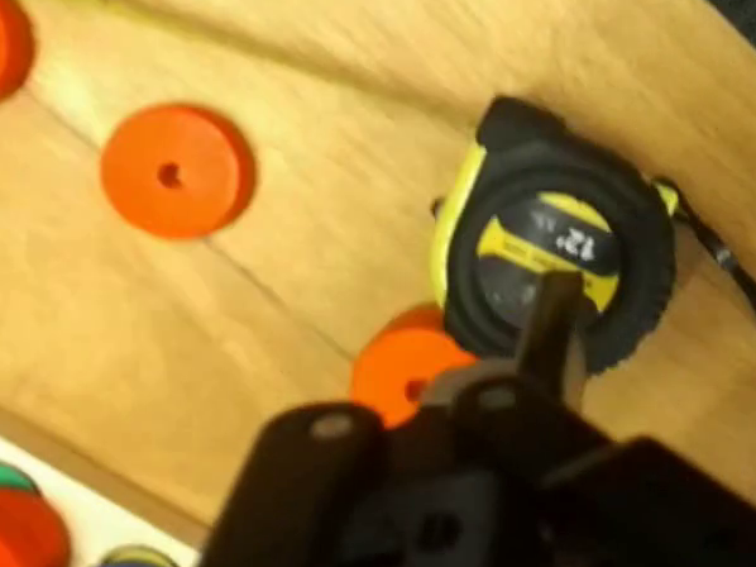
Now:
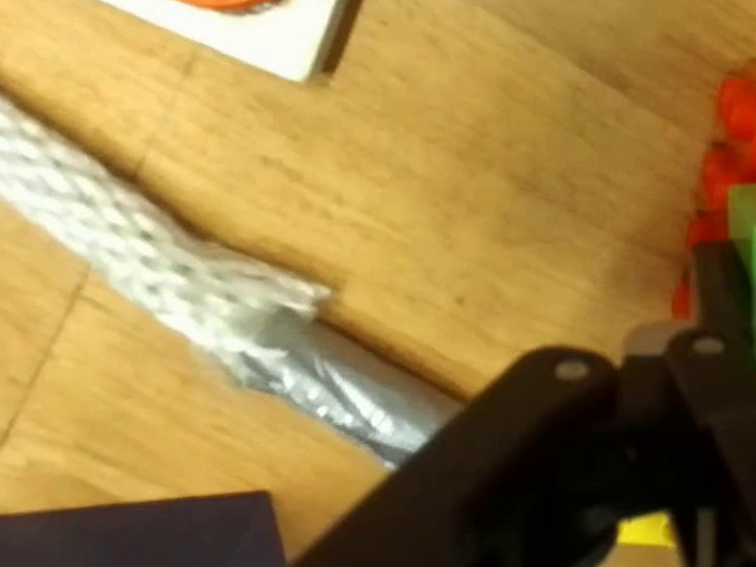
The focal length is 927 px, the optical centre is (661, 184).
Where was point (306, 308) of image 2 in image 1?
out of view
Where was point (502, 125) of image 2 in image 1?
out of view
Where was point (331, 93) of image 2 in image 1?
out of view
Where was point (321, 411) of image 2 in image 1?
out of view
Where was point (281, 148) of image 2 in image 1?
out of view
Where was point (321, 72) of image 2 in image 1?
out of view
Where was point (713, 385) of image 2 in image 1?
on the gripper
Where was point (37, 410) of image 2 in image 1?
out of view
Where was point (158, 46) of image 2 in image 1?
out of view
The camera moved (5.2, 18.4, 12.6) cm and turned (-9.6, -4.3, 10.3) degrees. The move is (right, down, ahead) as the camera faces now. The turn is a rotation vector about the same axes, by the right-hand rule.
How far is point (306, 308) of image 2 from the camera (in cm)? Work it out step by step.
Match in image 1: out of view, so can't triangulate
Estimated depth ≈ 19.9 cm
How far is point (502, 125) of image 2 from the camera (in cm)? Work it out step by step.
Match in image 1: out of view, so can't triangulate
Estimated depth ≈ 20.3 cm
